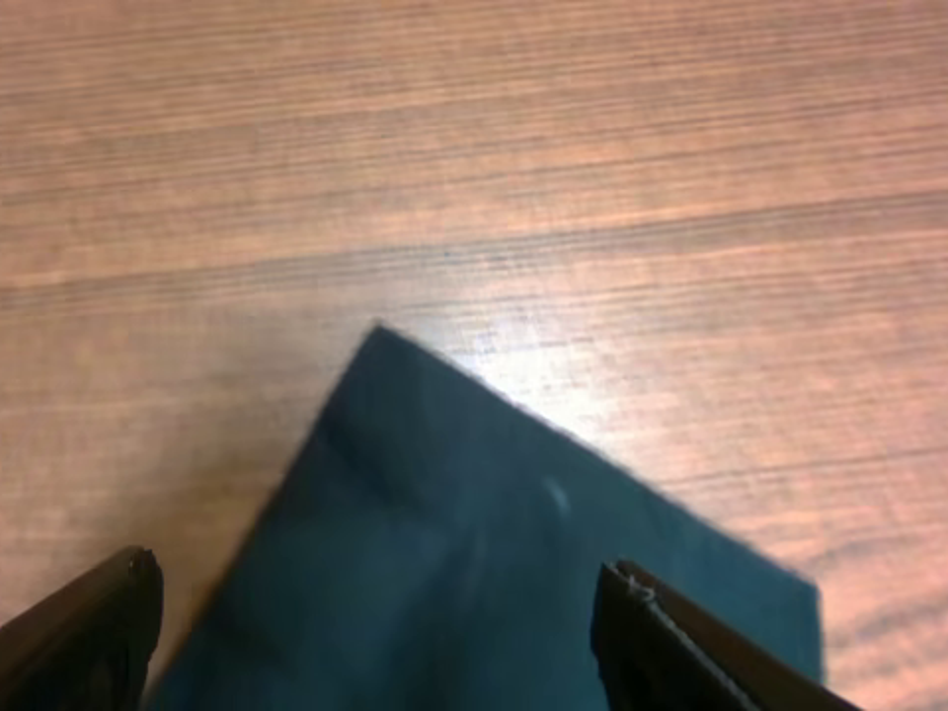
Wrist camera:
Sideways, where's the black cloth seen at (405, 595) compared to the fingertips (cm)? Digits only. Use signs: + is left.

-0.6

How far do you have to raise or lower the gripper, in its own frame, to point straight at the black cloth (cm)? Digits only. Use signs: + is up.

-4.9

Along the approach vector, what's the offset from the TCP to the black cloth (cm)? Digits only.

4.5

